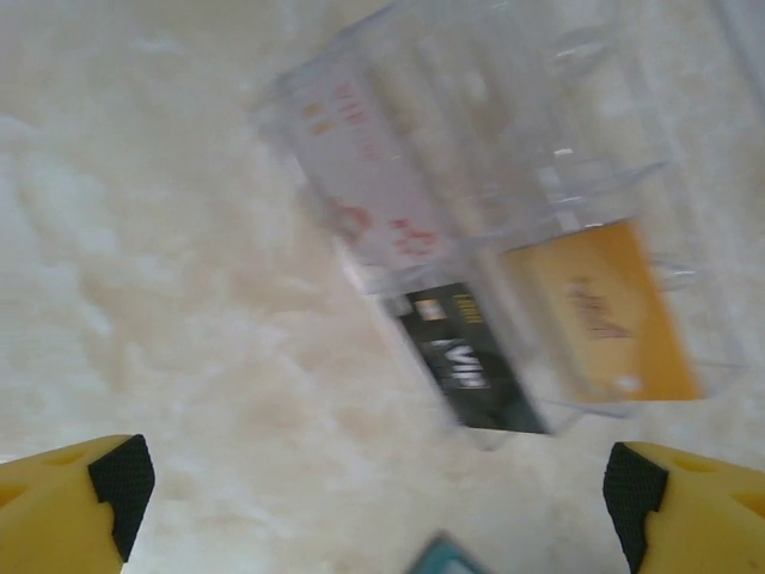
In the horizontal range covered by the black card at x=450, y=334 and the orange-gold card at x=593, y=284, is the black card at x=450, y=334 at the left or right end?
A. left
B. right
A.
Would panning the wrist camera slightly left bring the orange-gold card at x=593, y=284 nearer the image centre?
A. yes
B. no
B.
